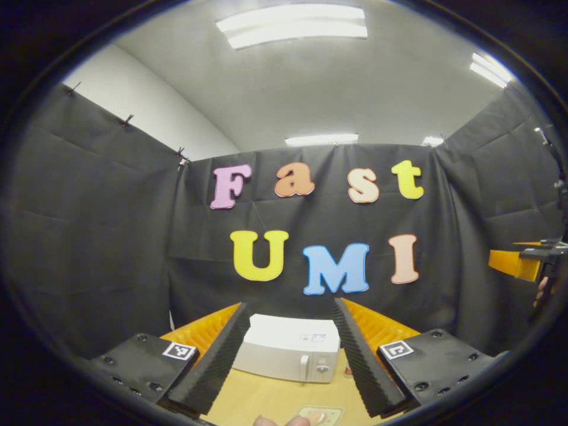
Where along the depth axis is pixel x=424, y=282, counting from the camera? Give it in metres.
0.808 metres
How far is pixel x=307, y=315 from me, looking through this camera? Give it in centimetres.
91.1 centimetres
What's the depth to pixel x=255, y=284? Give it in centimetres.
99.7 centimetres
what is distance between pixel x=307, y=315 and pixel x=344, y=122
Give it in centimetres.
286.0 centimetres
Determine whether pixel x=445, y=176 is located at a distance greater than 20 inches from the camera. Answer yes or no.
Yes
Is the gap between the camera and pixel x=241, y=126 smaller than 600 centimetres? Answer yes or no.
Yes
